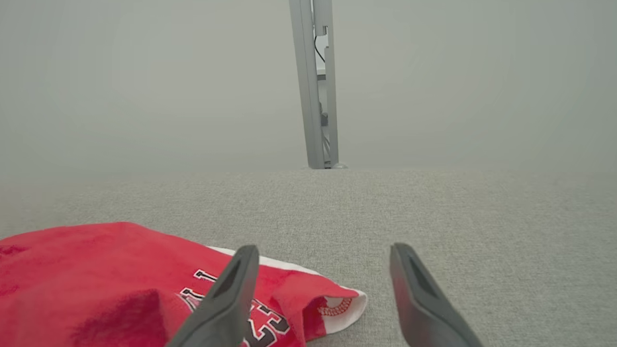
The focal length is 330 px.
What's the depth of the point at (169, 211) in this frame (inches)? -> 13 inches
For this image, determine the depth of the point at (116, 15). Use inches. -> 26 inches
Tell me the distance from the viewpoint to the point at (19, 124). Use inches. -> 30 inches
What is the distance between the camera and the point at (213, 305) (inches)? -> 3 inches
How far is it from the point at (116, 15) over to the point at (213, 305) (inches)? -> 29 inches
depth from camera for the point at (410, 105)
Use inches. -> 26 inches
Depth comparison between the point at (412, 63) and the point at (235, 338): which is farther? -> the point at (412, 63)
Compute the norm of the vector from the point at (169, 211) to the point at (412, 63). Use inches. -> 20 inches
